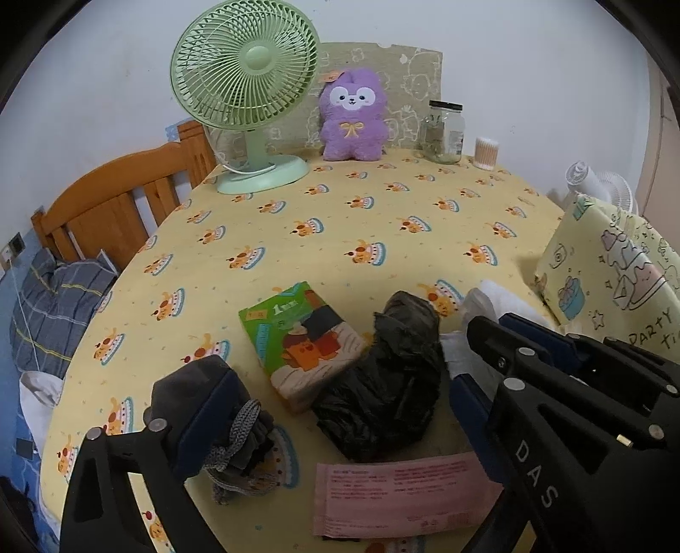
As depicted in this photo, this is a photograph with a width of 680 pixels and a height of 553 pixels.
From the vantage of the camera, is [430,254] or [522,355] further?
[430,254]

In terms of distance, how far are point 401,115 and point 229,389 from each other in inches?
25.19

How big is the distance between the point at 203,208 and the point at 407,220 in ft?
0.98

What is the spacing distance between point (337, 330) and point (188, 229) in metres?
0.28

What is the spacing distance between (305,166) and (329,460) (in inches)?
17.79

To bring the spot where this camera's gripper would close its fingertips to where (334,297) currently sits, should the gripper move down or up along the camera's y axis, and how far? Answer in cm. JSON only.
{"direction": "up", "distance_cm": 3.5}

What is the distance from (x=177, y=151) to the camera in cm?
46.7

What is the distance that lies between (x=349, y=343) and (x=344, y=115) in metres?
0.46

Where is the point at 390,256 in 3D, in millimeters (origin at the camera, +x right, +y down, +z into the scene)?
(43, -37, 234)

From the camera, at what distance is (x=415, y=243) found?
0.25 meters

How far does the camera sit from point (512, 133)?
1.635 feet

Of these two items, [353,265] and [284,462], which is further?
[353,265]

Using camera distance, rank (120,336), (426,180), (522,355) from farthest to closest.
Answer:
(426,180) → (120,336) → (522,355)

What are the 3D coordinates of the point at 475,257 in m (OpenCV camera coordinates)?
(0.129, -0.039, 0.231)

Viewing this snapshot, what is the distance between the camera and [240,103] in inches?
9.77

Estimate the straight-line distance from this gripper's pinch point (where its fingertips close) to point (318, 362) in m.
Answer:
0.01

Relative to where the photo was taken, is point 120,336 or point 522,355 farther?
point 120,336

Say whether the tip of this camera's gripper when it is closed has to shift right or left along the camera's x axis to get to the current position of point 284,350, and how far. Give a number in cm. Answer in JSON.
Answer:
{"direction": "left", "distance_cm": 3.1}

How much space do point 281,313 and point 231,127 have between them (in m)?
0.29

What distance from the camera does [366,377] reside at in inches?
4.70

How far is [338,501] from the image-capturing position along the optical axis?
0.294ft

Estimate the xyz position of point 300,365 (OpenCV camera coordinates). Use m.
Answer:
(-0.022, 0.035, 0.131)

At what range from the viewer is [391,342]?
0.12 m

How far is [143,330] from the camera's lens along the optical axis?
0.18 meters

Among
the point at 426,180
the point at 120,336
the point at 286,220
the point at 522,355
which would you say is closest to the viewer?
the point at 522,355

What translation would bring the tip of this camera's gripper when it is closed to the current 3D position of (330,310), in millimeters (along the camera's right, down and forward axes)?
(-7, -27, 27)

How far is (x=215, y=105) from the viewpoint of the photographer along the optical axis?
236 mm
